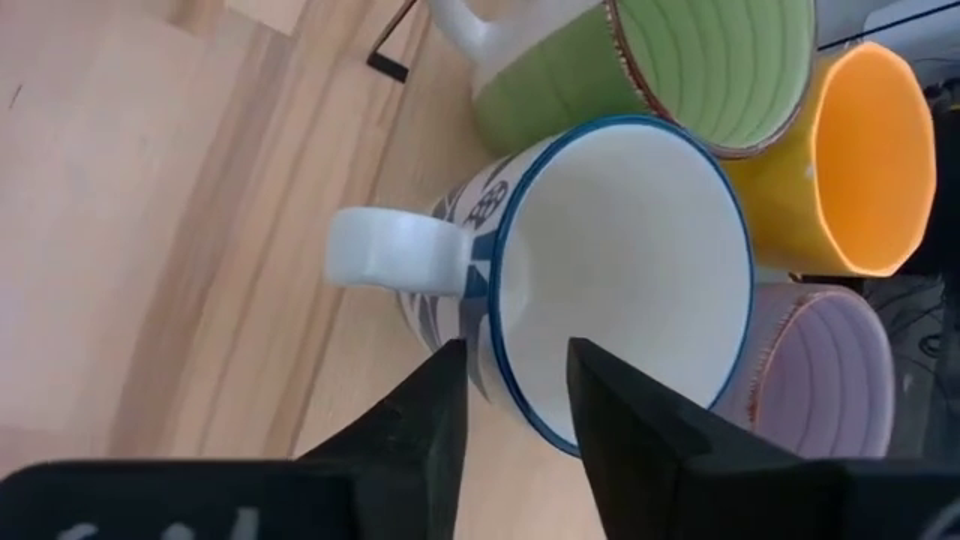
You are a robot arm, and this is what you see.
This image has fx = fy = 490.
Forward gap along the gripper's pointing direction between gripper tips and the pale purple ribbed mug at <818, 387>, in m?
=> 0.056
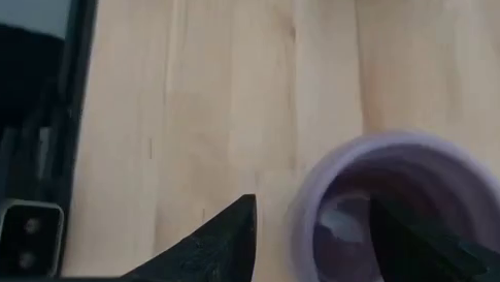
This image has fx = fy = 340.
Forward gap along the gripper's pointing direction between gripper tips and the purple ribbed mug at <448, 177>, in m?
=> 0.020
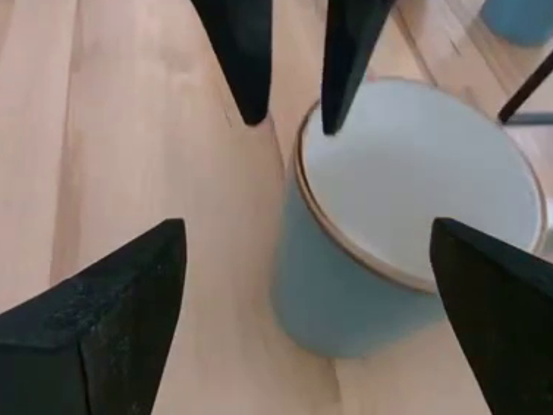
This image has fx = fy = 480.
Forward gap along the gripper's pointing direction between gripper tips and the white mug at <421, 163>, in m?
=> 0.068
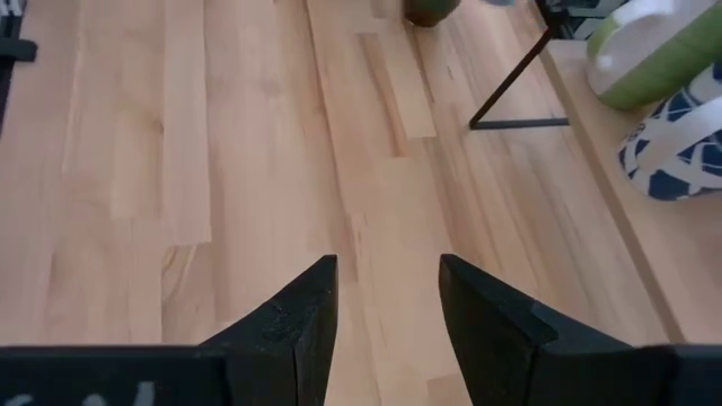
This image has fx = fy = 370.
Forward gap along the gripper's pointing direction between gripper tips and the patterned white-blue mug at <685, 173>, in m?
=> 0.152
